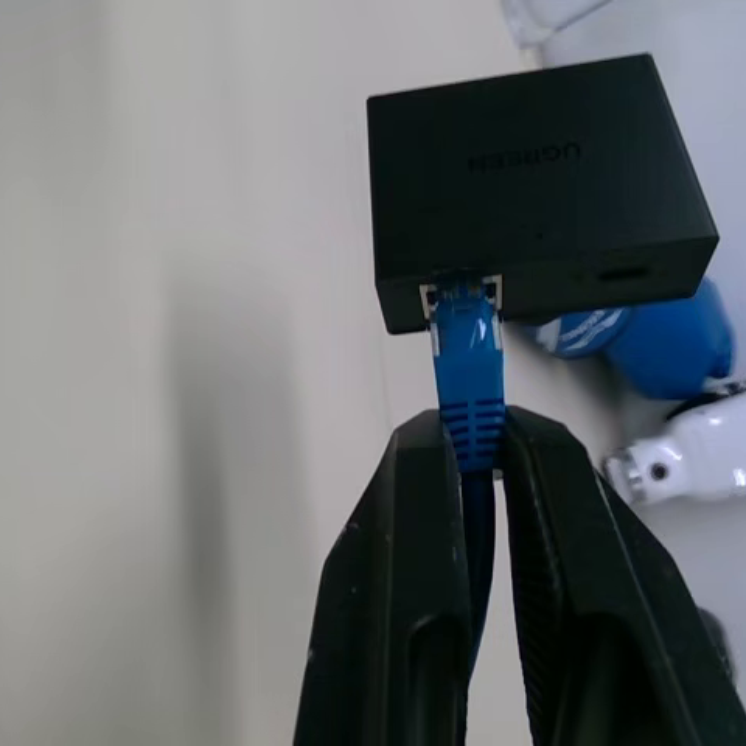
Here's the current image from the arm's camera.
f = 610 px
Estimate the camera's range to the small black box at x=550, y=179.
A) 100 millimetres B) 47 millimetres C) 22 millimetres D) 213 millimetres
A)

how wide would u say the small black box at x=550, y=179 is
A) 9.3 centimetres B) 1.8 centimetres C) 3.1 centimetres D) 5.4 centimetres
D)

